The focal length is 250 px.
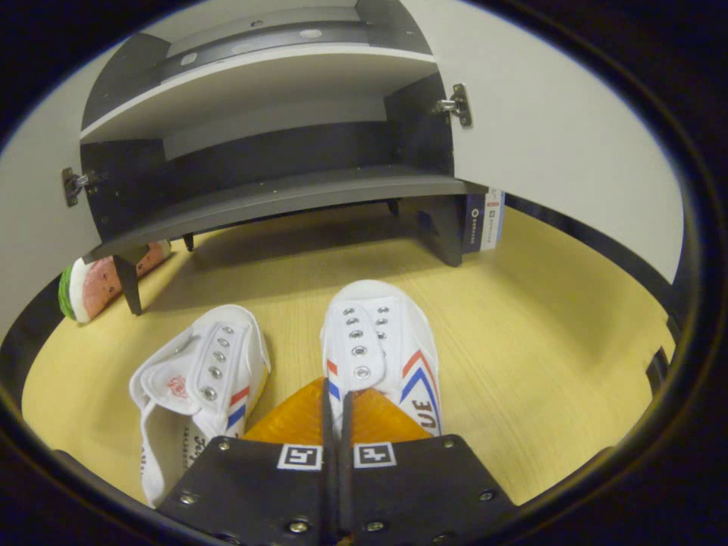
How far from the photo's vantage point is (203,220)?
0.196 metres

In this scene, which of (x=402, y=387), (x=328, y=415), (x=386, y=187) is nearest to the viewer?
(x=328, y=415)

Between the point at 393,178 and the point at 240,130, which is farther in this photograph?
the point at 240,130

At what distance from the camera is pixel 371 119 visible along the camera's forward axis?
414 millimetres

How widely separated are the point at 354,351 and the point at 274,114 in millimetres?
494

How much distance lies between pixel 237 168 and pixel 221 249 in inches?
7.49

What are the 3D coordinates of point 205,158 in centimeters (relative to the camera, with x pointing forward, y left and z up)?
(35.8, 30.8, 26.9)

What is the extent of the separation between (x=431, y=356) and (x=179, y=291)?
1.156 feet

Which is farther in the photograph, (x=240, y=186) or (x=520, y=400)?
(x=240, y=186)

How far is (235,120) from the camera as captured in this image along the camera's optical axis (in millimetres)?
339

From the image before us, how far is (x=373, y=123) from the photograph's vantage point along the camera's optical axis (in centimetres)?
42.0

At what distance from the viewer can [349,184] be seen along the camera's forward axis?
240mm

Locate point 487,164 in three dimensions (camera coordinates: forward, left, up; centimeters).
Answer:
(19.3, -12.3, 11.8)

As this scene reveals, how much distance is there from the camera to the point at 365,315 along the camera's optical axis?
0.167 m

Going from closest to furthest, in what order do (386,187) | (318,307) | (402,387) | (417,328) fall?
(402,387)
(417,328)
(386,187)
(318,307)

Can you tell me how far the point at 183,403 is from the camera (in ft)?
0.270

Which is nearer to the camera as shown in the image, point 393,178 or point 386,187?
point 386,187

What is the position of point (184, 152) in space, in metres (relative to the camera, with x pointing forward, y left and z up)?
(0.334, 0.354, 0.289)

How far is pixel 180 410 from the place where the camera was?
7.8cm

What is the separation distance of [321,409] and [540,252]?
1.419 feet

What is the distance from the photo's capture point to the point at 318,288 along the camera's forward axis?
11.22 inches

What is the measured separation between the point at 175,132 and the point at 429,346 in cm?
59.0

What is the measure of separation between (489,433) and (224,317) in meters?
0.229
